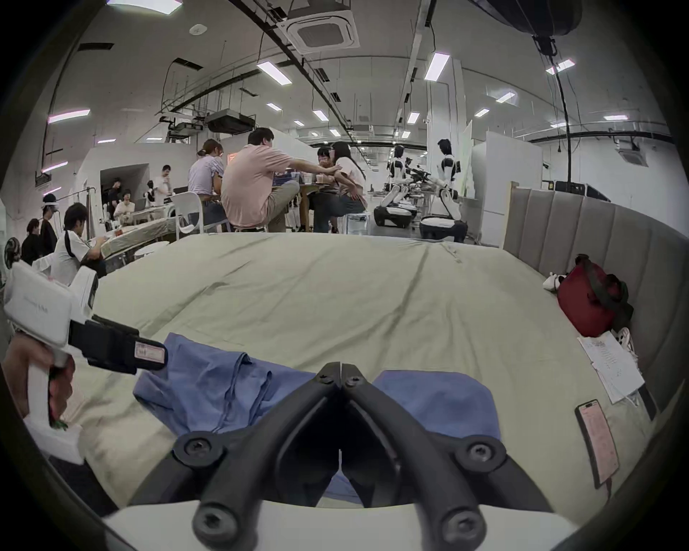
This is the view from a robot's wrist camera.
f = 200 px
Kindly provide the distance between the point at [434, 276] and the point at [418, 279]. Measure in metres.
I get 0.060 metres.
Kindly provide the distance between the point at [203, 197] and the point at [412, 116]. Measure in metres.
I get 6.756 metres.
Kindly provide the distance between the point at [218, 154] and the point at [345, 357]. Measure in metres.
I get 2.089 metres.
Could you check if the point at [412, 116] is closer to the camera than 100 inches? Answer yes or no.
No.
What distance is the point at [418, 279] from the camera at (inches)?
Estimated at 21.2 inches.
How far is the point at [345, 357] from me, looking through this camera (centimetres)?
Maybe 29.1 centimetres.
